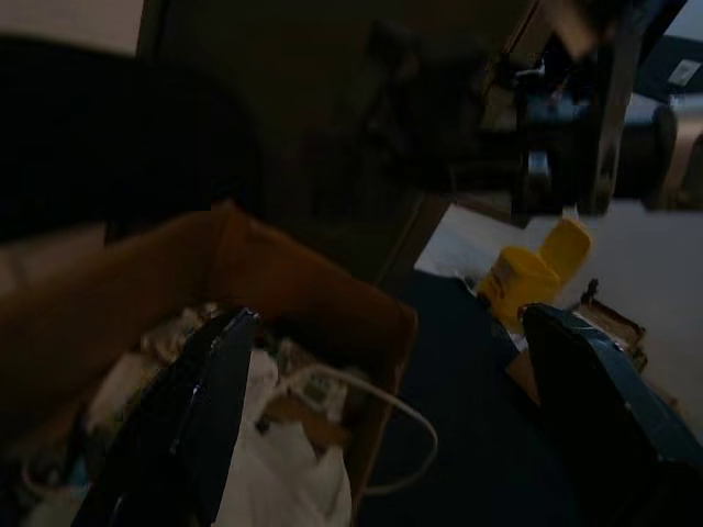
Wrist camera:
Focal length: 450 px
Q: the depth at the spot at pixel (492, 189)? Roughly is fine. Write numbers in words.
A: Nine inches
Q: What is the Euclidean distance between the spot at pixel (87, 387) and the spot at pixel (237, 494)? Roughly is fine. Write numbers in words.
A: Eleven inches
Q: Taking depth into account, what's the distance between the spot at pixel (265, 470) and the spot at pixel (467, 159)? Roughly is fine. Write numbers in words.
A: Ten inches
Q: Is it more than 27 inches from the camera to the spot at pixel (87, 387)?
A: Nope
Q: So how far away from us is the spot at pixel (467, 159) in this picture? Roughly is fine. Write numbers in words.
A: Nine inches
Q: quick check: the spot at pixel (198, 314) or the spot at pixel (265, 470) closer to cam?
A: The spot at pixel (265, 470)
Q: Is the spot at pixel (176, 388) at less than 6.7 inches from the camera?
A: Yep
